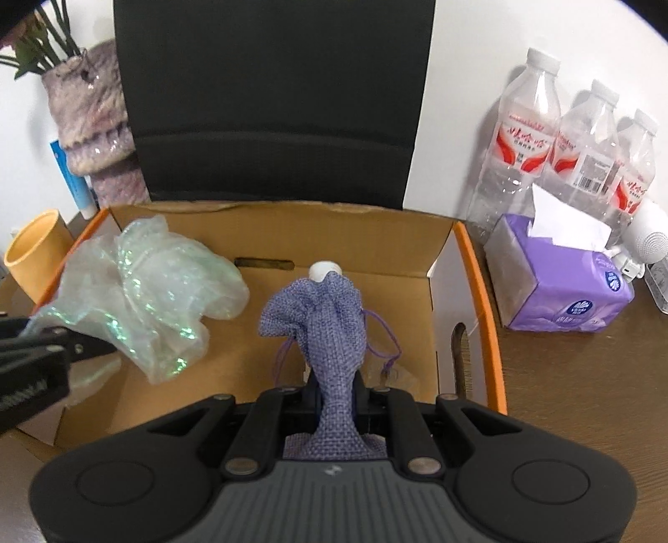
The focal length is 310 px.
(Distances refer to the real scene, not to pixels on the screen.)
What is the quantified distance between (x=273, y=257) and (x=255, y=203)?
0.201ft

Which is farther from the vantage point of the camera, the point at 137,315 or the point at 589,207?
the point at 589,207

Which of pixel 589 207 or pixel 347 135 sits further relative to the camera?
pixel 589 207

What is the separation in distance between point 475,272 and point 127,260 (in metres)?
0.216

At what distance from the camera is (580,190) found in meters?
0.230

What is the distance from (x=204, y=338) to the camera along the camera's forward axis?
0.474 feet

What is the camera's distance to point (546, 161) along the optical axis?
0.229 metres

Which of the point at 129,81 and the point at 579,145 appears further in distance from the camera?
the point at 579,145

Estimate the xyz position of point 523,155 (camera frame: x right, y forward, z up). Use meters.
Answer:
(0.175, 0.225, 0.136)

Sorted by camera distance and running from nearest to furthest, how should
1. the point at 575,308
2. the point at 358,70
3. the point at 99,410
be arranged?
the point at 358,70
the point at 99,410
the point at 575,308

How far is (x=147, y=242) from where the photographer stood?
153 mm

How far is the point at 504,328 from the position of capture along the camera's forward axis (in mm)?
254

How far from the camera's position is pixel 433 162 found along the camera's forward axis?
1.048 feet

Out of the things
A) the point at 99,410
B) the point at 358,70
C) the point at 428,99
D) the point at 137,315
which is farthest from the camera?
the point at 428,99

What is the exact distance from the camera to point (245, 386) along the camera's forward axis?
0.218 m

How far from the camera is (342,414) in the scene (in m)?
0.098

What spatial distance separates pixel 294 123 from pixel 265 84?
0.124 feet

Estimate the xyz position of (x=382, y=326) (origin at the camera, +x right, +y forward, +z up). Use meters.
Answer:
(0.039, 0.252, -0.020)

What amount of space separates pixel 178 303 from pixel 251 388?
10.1 centimetres

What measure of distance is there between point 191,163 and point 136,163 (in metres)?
0.132

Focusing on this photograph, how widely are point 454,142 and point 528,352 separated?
233mm

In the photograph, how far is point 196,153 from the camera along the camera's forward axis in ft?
0.744

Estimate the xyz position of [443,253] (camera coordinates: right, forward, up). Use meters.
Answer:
(0.093, 0.251, 0.041)
